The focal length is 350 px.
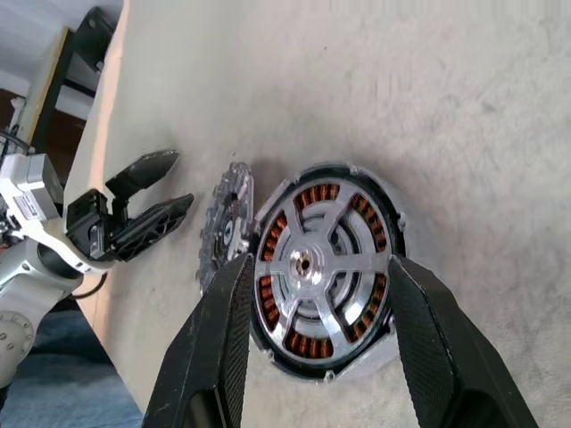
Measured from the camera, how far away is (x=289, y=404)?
174mm

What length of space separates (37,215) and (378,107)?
0.254 metres

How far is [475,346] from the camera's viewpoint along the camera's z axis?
6.6 cm

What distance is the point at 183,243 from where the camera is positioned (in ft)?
0.961

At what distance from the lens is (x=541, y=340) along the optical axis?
0.109m

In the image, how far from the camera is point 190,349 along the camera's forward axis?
6.5cm

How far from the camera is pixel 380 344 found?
118mm

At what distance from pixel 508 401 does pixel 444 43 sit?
0.151 m

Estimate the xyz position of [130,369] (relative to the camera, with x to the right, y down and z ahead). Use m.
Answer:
(-0.136, 0.141, 0.316)

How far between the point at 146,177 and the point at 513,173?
11.69 inches

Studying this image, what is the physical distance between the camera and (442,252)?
135mm

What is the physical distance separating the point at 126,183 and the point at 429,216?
27.8 cm

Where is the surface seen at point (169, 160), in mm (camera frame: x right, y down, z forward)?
(-106, -51, 334)

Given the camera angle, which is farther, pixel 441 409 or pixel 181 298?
pixel 181 298

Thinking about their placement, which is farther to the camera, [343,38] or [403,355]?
[343,38]

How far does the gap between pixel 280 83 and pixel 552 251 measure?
0.186 meters

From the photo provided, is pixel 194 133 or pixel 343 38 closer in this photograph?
pixel 343 38

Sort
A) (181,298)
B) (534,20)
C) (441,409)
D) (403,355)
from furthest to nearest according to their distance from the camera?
1. (181,298)
2. (534,20)
3. (403,355)
4. (441,409)

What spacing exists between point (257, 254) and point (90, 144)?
0.537 metres

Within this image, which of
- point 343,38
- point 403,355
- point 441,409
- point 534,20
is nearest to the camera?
point 441,409

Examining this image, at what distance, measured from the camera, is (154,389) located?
61 mm

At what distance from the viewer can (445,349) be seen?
0.065m

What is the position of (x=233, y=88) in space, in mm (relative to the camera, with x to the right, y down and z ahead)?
(-39, -102, 284)
